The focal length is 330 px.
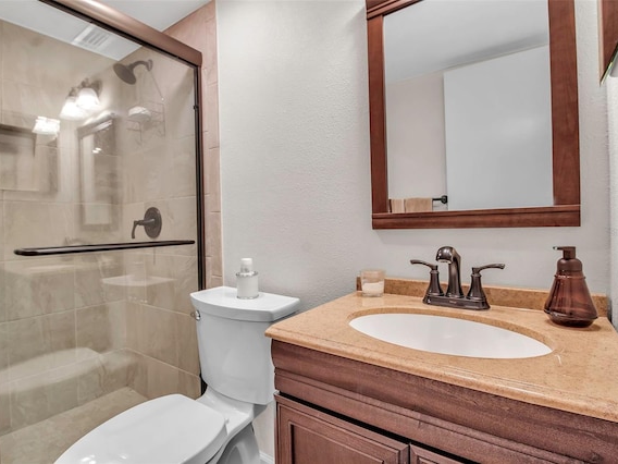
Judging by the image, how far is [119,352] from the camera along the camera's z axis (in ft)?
5.20

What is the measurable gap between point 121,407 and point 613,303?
192 cm

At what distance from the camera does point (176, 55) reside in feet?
5.15

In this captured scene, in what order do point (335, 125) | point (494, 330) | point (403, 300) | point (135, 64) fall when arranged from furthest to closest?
point (135, 64) > point (335, 125) > point (403, 300) > point (494, 330)

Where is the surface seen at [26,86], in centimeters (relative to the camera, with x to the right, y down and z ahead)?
(-110, -57, 124)

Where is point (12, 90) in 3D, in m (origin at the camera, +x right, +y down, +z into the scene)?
(-1.13, -0.54, 1.21)

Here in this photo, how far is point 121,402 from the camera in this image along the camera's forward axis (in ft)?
5.10

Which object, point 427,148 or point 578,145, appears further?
point 427,148

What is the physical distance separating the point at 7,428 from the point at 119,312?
0.56m

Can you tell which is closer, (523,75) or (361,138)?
(523,75)

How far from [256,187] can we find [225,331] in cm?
65

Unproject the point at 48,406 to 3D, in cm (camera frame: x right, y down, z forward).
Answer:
(-111, 74, 136)

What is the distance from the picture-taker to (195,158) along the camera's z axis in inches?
66.6

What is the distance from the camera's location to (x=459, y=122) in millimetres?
1030

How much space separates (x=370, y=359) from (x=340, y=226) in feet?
2.24

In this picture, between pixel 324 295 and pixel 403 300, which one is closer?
pixel 403 300

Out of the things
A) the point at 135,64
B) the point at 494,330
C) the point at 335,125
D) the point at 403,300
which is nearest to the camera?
the point at 494,330

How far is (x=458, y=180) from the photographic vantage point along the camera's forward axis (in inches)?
40.7

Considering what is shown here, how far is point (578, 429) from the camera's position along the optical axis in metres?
0.47

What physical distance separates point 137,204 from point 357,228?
3.50 ft

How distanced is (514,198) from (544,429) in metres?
0.65

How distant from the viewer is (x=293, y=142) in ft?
4.51

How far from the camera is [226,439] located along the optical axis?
1.11 m
